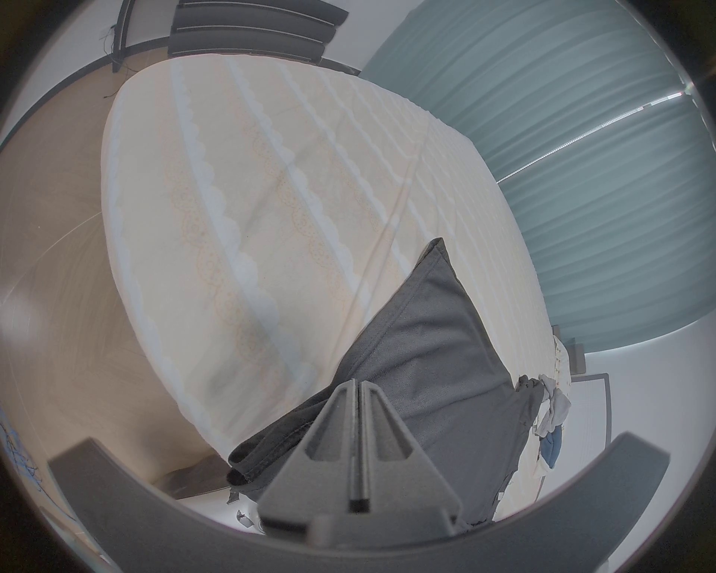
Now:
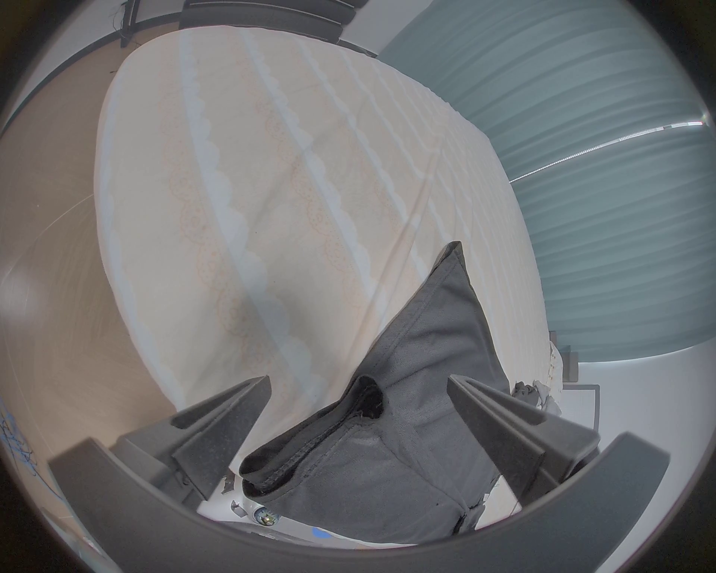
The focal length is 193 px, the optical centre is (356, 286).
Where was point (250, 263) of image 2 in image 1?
[243, 262]
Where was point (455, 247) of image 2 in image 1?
[437, 243]
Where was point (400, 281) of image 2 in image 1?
[384, 276]
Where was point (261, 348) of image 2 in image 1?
[254, 337]
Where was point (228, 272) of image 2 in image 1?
[224, 270]
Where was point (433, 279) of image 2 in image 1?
[417, 274]
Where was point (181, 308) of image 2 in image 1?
[183, 302]
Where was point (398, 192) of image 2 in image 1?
[378, 197]
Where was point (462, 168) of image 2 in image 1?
[443, 171]
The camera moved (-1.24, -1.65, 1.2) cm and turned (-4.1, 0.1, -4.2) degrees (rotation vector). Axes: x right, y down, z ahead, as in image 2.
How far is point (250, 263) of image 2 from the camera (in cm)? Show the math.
Match in image 1: (243, 262)
Lens distortion: too large to triangulate
Depth by eye ≈ 10.4 cm
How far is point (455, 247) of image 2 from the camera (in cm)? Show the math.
Match in image 1: (437, 243)
Lens distortion: too large to triangulate
Depth by eye ≈ 22.7 cm
